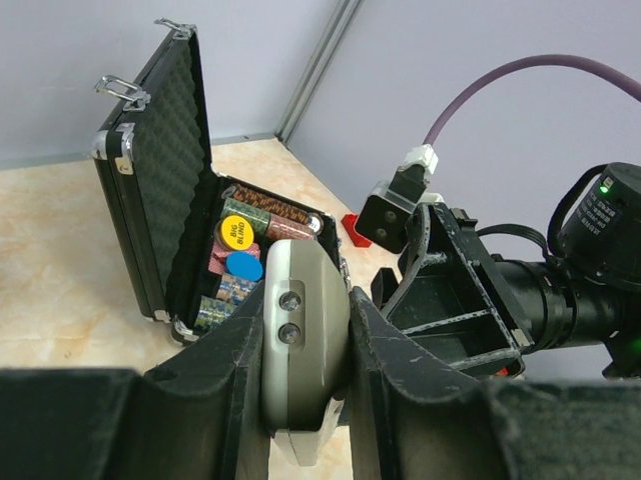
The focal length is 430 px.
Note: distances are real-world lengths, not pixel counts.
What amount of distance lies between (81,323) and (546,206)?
2.190ft

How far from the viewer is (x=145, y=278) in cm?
38.5

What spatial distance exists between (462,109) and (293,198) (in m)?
0.324

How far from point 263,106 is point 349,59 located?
0.623 ft

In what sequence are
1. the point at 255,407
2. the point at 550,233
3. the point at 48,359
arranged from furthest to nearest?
the point at 48,359 > the point at 550,233 > the point at 255,407

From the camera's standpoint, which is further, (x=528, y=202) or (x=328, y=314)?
(x=528, y=202)

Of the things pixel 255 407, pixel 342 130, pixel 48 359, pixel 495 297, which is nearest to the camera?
pixel 255 407

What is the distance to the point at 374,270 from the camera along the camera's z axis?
73.8 centimetres

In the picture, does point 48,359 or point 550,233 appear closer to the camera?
point 550,233

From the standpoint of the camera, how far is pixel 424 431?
4.9 centimetres

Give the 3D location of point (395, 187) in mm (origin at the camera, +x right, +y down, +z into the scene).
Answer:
(53, -37, 309)

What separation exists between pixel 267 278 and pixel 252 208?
52.2 centimetres

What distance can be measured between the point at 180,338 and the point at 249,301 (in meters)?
0.356

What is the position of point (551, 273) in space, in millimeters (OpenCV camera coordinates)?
(138, 20, 262)

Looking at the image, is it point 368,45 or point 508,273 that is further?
point 368,45

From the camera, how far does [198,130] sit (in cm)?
59.7

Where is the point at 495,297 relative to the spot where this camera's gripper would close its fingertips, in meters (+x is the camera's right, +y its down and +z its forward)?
(0.091, 0.009, 0.069)

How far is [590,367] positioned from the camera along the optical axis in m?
0.719

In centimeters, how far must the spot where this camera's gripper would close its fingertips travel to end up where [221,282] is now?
36.7

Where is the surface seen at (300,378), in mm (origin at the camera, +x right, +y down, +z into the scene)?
(-4, 31, 97)

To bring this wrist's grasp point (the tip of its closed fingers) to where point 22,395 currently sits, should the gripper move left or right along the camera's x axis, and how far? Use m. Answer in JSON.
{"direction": "left", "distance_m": 0.019}

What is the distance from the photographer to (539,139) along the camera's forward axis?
26.51 inches

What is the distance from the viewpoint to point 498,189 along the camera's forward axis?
2.392 feet

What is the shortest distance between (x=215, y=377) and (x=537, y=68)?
2.386 feet

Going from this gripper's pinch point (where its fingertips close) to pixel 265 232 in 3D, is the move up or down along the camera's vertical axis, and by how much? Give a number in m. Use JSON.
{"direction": "up", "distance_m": 0.030}

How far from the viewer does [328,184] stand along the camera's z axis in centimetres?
93.8

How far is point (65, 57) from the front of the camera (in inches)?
20.07
